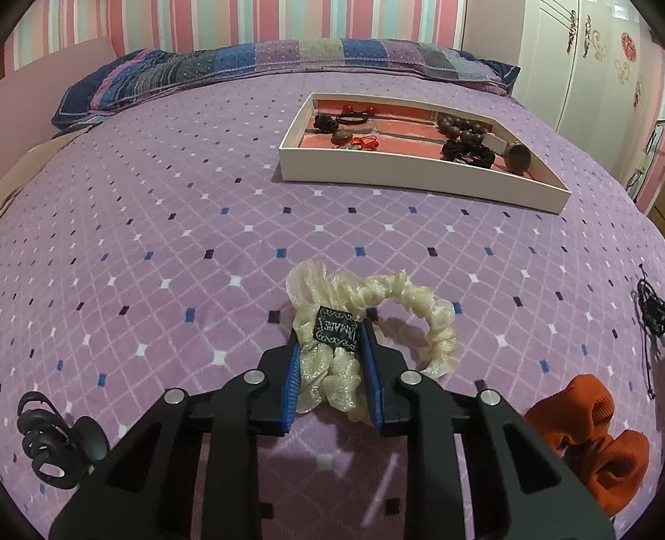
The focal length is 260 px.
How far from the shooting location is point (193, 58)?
27.54 inches

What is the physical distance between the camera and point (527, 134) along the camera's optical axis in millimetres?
418

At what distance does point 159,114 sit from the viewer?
19.01 inches

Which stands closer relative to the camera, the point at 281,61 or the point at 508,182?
the point at 508,182

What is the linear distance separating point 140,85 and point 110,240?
1048mm

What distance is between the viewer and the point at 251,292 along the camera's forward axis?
0.149m

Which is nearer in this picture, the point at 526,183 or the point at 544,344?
the point at 544,344

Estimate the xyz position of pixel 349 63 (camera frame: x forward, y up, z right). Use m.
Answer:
(0.741, 0.744, 0.063)

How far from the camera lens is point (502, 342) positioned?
12.9 centimetres

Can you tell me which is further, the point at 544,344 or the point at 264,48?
the point at 264,48

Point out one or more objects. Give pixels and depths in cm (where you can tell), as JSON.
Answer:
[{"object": "cream scrunchie", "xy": [434, 320], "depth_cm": 11.3}, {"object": "white tray", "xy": [417, 178], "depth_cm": 22.3}, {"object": "orange scrunchie", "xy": [596, 431]}]

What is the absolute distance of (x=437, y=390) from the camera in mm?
68

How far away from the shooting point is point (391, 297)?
118 mm

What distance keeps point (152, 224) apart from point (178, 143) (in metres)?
0.204

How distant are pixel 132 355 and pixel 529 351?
23.4cm

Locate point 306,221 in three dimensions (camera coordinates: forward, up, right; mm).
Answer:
(197, 37, -20)

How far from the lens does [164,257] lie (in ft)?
0.542

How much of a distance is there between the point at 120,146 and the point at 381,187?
50.3 cm
